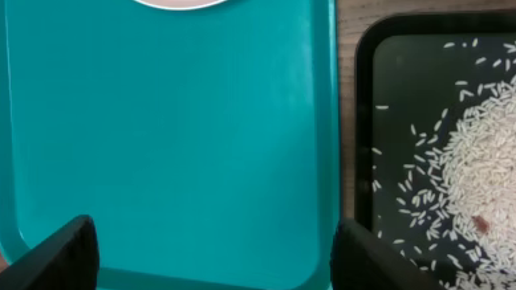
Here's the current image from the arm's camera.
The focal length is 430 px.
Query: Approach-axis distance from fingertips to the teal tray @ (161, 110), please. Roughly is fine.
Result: Estimated 227 millimeters.
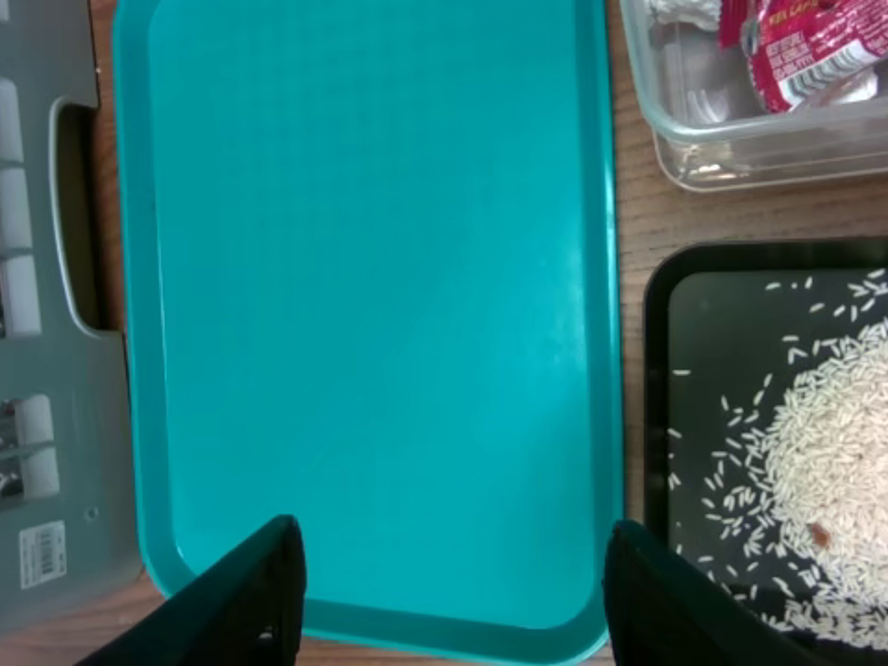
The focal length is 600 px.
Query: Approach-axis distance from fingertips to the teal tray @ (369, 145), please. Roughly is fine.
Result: Estimated 276 millimeters.
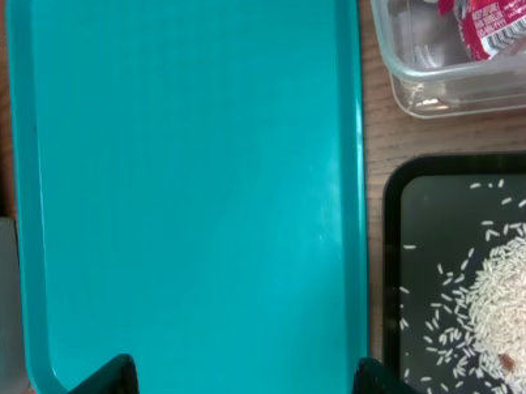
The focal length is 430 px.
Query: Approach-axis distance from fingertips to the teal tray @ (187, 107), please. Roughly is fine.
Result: Estimated 270 millimeters.
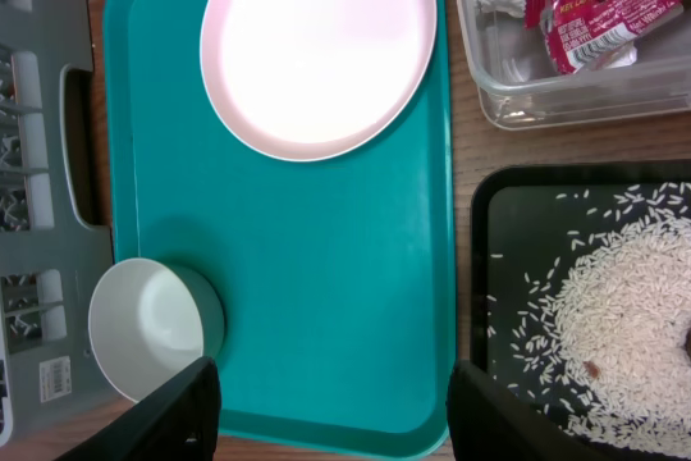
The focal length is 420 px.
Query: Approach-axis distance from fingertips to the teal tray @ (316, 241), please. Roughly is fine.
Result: Estimated 223 millimeters.
